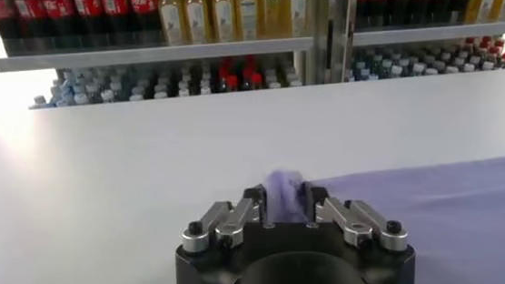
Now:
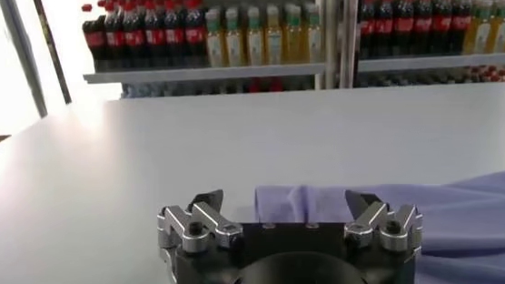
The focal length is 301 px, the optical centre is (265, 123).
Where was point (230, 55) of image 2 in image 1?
[192, 30]
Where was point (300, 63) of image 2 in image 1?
[281, 37]
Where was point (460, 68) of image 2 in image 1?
[457, 39]
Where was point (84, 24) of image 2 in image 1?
out of view
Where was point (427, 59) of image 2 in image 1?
[428, 30]
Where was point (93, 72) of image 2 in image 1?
[3, 56]
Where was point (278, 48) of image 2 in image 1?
[253, 19]
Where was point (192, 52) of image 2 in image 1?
[141, 26]
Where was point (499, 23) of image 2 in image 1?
out of view
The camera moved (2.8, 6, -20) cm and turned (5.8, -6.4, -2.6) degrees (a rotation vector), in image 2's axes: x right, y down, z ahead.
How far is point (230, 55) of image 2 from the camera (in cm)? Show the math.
Same point in image 1: (192, 30)
Lens distortion: small
Corrected for the turn = (192, 30) rotated by (-5.8, 6.4, 2.6) degrees = (232, 62)
Parallax in y = 62 - 55 = 7 px, too small to triangulate
Depth by eye ≈ 108.5 cm
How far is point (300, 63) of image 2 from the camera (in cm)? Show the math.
Same point in image 1: (281, 37)
Lens distortion: small
Corrected for the turn = (281, 37) rotated by (-5.8, 6.4, 2.6) degrees = (317, 70)
Parallax in x = 317 - 300 = 17 px
Pixels from centre = 317 - 265 = 52 px
Depth = (focal length * move right - pixels from centre * move ahead) / parallax = (301 * 2.8 - 52 * (-20)) / 17 = (842.8 - (-1040)) / 17 = 1882.8 / 17 = 110.8 cm
